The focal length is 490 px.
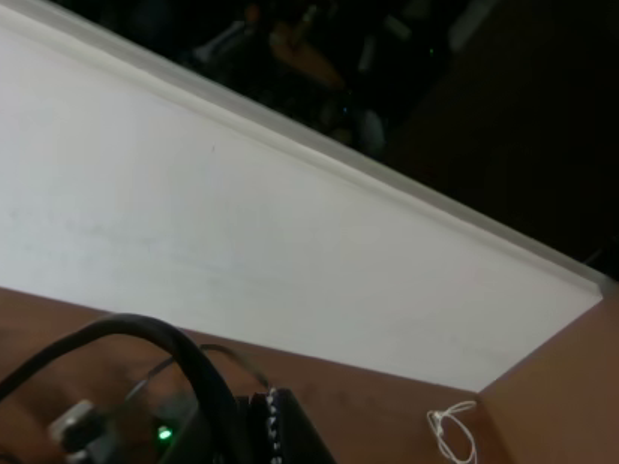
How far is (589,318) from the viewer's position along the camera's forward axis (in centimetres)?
107.2

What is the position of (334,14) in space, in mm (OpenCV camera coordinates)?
(80, -730, 1668)

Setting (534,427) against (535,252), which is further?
(534,427)

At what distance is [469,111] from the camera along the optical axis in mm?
1350

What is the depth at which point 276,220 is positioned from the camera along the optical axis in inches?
26.97

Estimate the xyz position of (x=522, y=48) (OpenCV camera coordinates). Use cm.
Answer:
(51.7, -45.1, 127.6)

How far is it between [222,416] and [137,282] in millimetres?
657

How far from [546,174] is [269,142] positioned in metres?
0.87

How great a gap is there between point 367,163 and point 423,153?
761 millimetres

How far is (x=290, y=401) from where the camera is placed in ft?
0.28

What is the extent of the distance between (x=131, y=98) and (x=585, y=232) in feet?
3.60

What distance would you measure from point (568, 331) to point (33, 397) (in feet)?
3.39

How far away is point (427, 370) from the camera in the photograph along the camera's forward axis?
1.08 metres

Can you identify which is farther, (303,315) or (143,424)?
(303,315)

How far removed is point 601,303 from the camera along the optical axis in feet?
3.49

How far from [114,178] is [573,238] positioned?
1.08 m

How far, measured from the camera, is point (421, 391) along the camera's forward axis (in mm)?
1077

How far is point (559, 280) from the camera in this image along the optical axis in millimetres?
981

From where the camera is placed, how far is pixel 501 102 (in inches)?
51.12

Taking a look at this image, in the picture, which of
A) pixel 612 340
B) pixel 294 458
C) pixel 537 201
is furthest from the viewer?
pixel 537 201

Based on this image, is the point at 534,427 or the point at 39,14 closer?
the point at 39,14

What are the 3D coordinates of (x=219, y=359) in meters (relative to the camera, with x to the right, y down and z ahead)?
(-0.147, 0.209, 0.778)

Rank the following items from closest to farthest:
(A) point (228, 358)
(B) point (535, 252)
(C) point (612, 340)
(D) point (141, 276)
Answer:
(D) point (141, 276), (A) point (228, 358), (B) point (535, 252), (C) point (612, 340)
